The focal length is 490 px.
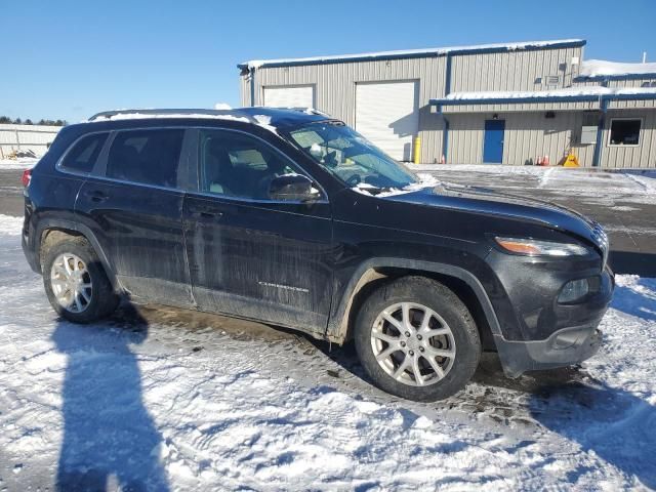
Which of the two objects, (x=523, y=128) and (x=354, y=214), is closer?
(x=354, y=214)

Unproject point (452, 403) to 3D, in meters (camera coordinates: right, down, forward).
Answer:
(0.83, 1.04, 3.27)

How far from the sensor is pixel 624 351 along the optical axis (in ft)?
13.1

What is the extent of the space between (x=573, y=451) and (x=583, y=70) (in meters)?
28.2

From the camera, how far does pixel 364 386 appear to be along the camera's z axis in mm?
3465

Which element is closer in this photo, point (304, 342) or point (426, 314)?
point (426, 314)

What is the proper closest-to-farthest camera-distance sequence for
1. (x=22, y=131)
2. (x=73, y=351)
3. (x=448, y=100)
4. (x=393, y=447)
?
(x=393, y=447)
(x=73, y=351)
(x=448, y=100)
(x=22, y=131)

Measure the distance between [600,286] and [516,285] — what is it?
25.1 inches

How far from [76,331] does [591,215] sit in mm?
10234

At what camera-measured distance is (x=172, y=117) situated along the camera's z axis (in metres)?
4.02

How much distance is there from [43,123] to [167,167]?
2697 inches

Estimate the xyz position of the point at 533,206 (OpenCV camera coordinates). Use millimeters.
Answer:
(1436, -276, 3449)

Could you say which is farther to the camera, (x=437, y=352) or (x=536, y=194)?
(x=536, y=194)

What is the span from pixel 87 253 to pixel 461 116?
2618 cm

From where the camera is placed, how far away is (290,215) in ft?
11.3

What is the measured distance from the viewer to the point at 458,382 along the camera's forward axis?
124 inches

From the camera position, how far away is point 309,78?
30.9 m

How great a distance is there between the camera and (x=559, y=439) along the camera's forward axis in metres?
2.88

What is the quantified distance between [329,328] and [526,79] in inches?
1061

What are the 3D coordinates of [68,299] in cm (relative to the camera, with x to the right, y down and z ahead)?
(-236, 49, 449)

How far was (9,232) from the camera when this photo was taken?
8.70 metres

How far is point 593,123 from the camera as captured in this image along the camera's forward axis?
25312 millimetres

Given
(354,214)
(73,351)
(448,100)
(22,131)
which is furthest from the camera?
(22,131)
